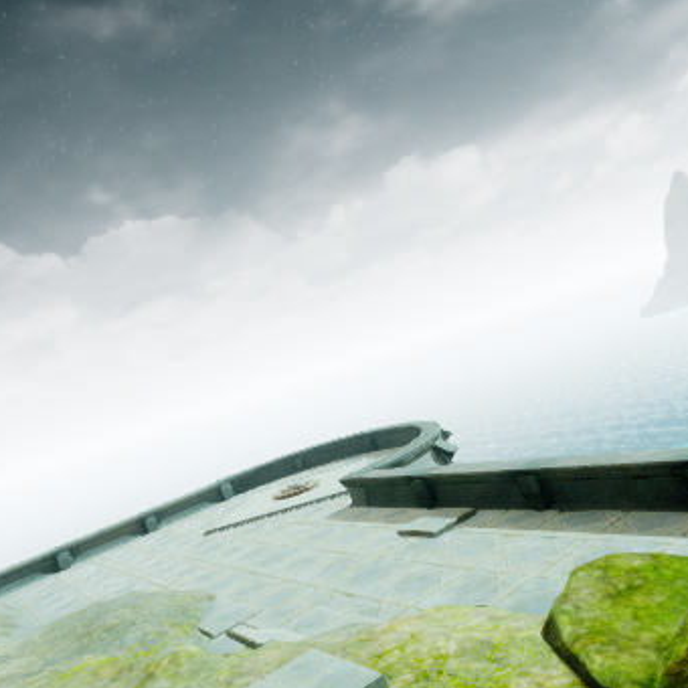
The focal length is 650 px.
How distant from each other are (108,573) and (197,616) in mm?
10193

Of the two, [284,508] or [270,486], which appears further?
[270,486]

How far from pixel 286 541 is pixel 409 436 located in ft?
34.4

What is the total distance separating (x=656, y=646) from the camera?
686 cm

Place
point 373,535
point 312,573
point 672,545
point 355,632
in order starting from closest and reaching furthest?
point 355,632 < point 672,545 < point 312,573 < point 373,535

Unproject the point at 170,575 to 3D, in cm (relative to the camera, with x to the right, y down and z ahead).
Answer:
(-519, 658, 1952)

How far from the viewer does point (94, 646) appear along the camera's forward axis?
13.1 m

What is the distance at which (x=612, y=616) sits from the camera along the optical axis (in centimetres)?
758

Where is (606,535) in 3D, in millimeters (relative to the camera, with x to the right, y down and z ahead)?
(4332, 3123, 12131)

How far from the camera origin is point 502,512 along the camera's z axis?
15.2 m

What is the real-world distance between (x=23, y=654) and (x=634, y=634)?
12980 millimetres

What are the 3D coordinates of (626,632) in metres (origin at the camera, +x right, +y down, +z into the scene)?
(2.71, 2.77, 7.22)

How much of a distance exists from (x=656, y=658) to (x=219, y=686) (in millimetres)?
5580

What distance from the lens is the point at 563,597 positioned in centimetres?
815

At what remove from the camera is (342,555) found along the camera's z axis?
1596 centimetres

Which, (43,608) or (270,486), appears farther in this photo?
(270,486)

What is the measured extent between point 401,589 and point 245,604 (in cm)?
353

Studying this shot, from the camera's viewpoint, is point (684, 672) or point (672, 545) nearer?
point (684, 672)

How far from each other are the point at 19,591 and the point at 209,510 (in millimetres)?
7916

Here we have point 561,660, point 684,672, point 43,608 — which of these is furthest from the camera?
point 43,608

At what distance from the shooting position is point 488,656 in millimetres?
7946

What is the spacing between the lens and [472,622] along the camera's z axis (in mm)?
9188

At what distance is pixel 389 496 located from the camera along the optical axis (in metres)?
19.1
